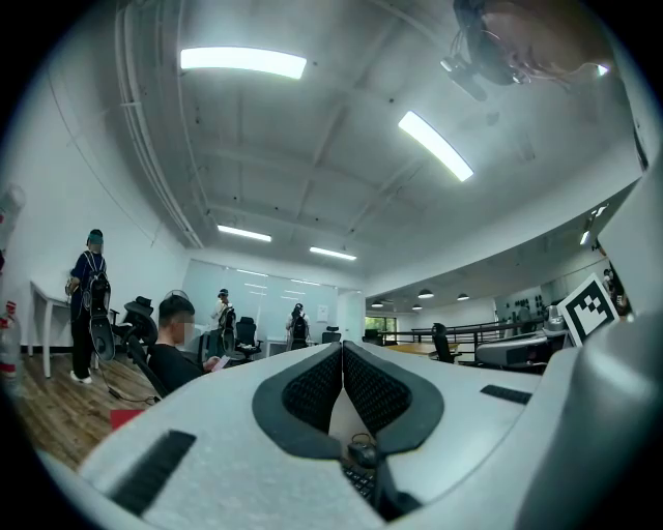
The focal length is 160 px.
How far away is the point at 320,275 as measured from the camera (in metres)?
4.816

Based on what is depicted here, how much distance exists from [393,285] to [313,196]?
3059 millimetres

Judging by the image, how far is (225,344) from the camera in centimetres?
226.8

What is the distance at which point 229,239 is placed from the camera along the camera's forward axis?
160.20 inches

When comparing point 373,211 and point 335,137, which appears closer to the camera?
point 335,137

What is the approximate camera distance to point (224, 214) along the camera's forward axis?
3.676 metres

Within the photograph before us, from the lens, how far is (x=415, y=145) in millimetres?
2044

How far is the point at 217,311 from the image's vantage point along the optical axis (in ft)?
7.959

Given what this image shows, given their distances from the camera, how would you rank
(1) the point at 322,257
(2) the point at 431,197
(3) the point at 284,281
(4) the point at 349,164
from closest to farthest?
(4) the point at 349,164, (2) the point at 431,197, (3) the point at 284,281, (1) the point at 322,257

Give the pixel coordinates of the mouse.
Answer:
(361,452)

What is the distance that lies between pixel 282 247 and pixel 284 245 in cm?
9.9

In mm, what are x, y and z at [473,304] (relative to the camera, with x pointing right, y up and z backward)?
(5948, -1708, -5321)

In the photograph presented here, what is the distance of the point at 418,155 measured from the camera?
7.238 ft

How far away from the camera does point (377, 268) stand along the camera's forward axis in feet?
16.127

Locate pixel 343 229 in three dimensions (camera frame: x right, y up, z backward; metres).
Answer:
(0.234, 1.043, -4.448)

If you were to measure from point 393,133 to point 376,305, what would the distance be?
20.555 feet

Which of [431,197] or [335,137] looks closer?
[335,137]

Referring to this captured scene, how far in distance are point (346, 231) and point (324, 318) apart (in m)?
2.597
